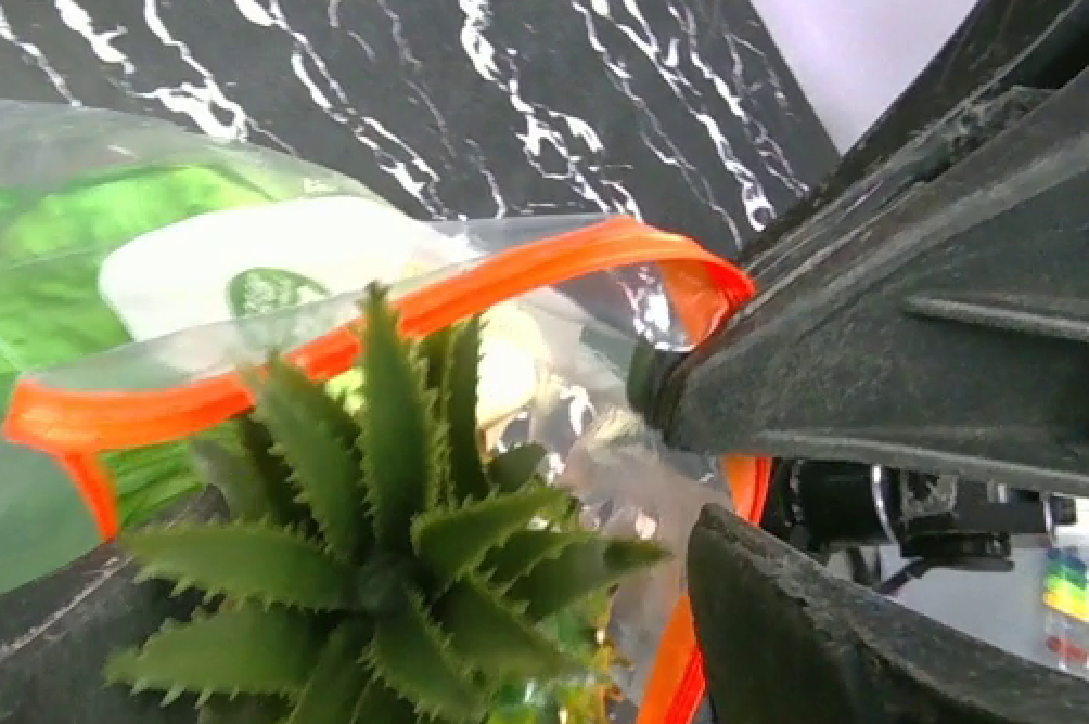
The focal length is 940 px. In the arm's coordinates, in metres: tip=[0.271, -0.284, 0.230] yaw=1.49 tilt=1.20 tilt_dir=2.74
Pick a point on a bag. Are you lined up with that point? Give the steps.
Bag: pixel (638, 300)
Where the gripper would land if lowered straight down: (62, 558)
Offset right in the picture ≈ 0.004 m
Offset up in the picture ≈ 0.026 m
Picture right, in the arm's axes = (cos(yaw), sin(yaw)) = (cos(1.49), sin(1.49)) = (0.081, 0.997)
Picture up, in the arm's axes = (-sin(yaw), cos(yaw)) = (-0.997, 0.081)
Move = offset right * picture right + offset up * picture up = 0.004 * (0.081, 0.997) + 0.026 * (-0.997, 0.081) = (-0.026, 0.006) m
New position = tip + move = (0.271, -0.284) + (-0.026, 0.006) = (0.245, -0.278) m
Length of the move = sqrt((-0.026)^2 + 0.006^2) = 0.027 m
Lined up (within 0.02 m)? 0.027 >= 0.02, so no
